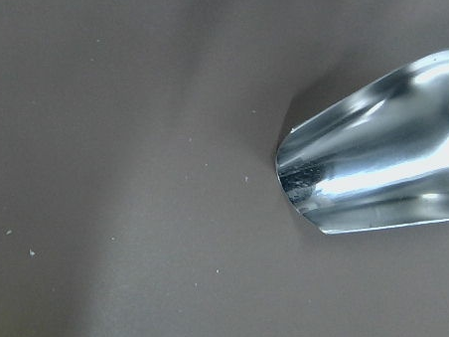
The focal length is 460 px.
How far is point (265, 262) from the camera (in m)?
0.301
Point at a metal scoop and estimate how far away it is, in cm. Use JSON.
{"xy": [412, 150], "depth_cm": 27.3}
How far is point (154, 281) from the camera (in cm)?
29.8
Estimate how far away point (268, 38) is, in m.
0.286
